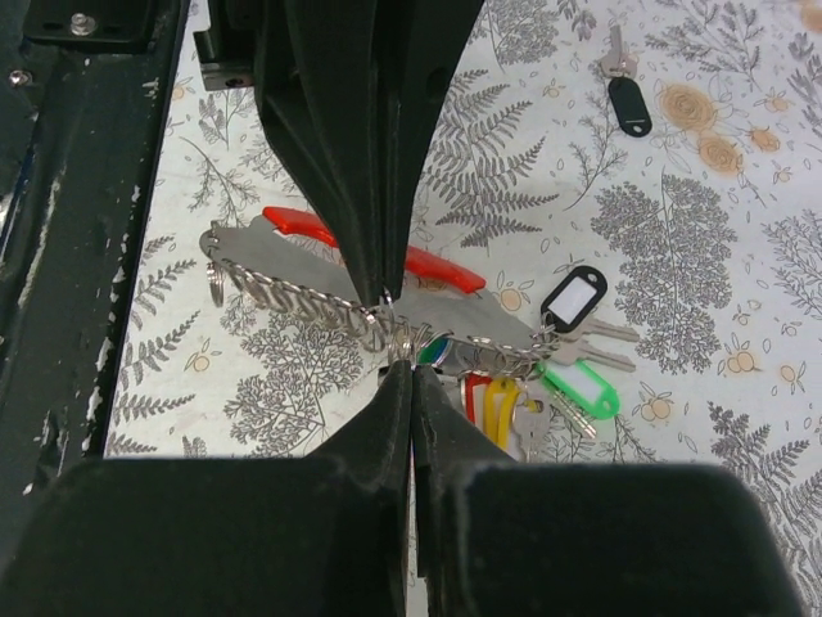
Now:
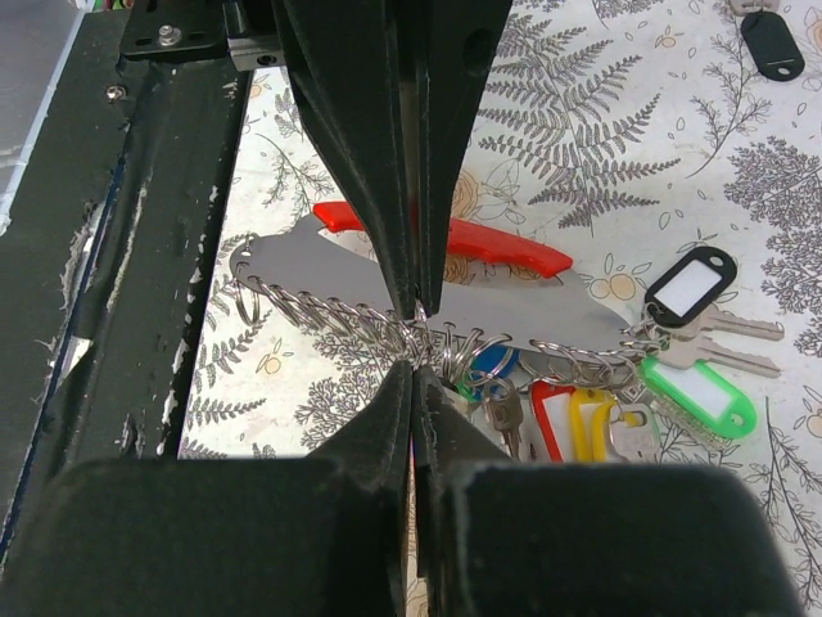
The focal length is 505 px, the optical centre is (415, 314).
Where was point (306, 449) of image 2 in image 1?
[235, 440]
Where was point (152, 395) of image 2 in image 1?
[74, 392]
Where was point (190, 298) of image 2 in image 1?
[114, 297]
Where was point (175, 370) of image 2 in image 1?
[99, 368]
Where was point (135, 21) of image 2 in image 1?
[40, 1]
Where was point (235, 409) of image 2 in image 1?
[164, 404]
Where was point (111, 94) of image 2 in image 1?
[14, 78]
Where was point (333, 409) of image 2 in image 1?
[260, 403]
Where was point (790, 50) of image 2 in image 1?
[642, 112]
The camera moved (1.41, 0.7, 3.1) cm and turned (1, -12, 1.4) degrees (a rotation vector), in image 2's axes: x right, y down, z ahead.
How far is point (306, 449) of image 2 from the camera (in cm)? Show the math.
Match in image 1: (235, 440)
Lens distortion: small
With the camera's turn undone = (235, 440) rotated by (-1, 12, -1.4) degrees = (350, 446)
Shift in x = 350 - 306 = 44 px
Pixels from centre = 350 - 415 = -65 px
Depth = (focal length · move right - pixels from centre · move ahead) / shift = (505 · 1.41 - (-65) · 3.1) / 44 = (712.05 - (-201.5)) / 44 = 913.55 / 44 = 20.8 cm
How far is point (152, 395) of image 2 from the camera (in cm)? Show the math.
Match in image 1: (74, 392)
Lens distortion: small
With the camera's turn undone = (74, 392) rotated by (-1, 12, -1.4) degrees = (212, 399)
Shift in x = 212 - 152 = 60 px
Pixels from centre = 212 - 415 = -203 px
Depth = (focal length · move right - pixels from centre · move ahead) / shift = (505 · 1.41 - (-203) · 3.1) / 60 = (712.05 - (-629.3)) / 60 = 1341.35 / 60 = 22.4 cm
